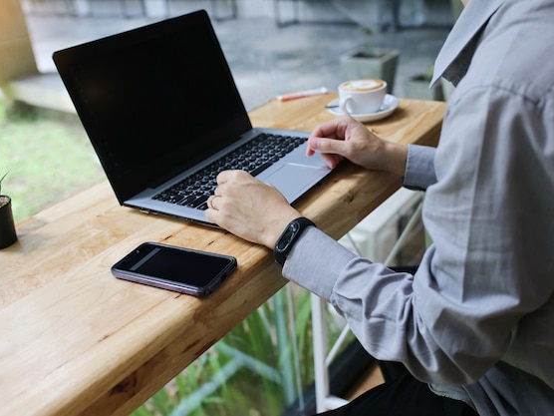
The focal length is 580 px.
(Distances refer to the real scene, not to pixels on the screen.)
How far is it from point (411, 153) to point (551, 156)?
0.52 metres

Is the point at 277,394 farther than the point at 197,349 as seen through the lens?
Yes

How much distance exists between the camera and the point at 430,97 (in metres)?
2.40

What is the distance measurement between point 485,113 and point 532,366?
1.05 ft

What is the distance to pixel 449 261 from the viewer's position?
0.60m

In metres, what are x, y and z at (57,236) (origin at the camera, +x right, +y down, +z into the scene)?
(-0.35, 0.05, 0.91)

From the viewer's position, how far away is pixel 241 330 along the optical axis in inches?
61.4

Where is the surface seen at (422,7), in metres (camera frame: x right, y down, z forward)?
(0.81, -1.11, 3.22)

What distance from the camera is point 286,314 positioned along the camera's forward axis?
169 cm

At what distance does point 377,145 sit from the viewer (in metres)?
1.04

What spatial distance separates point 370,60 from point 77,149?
4.54 feet

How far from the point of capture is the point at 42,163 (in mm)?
1202

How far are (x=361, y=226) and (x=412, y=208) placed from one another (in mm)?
362

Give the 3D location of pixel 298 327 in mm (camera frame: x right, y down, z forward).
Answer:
(63, 354, 1710)

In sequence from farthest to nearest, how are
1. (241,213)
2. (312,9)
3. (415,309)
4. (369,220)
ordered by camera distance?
(312,9) > (369,220) > (241,213) > (415,309)

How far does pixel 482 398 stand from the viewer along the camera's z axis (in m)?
0.80

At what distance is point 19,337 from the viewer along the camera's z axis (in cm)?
68

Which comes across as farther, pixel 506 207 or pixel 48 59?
pixel 48 59

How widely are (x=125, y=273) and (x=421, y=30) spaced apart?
2.87m

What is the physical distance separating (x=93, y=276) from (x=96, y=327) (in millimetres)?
123

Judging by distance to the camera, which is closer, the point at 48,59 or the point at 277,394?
the point at 48,59

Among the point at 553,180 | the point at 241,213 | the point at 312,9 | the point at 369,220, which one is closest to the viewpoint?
the point at 553,180

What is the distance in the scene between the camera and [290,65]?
7.38 ft
